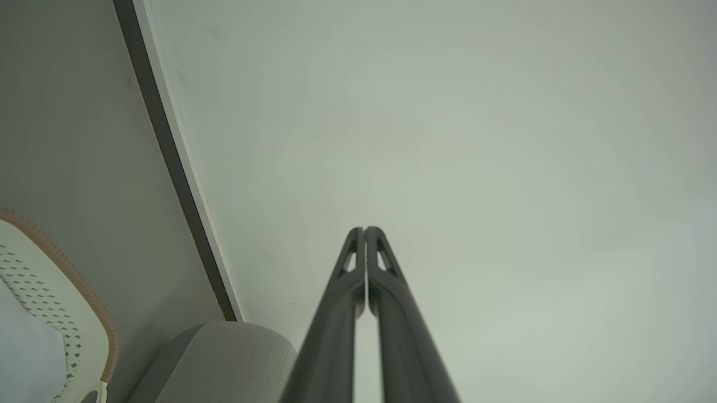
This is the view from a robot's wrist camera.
Depth-wise, which is further back, the surface at (471, 349) or the surface at (187, 289)?
[A] the surface at (471, 349) [B] the surface at (187, 289)
A
Need the closer of the surface at (131, 140) and the surface at (181, 307) to the camera.
[A] the surface at (181, 307) [B] the surface at (131, 140)
B
Check: the surface at (178, 298) nearer than 40 centimeters to camera?
[A] Yes [B] No
B
The surface at (435, 272) — depth?
[A] 23.9 centimeters [B] 81.1 centimeters [C] 44.0 centimeters
B
How far off is the surface at (508, 219) from whoever took this picture?
[A] 70.8 centimeters [B] 120.1 centimeters
A
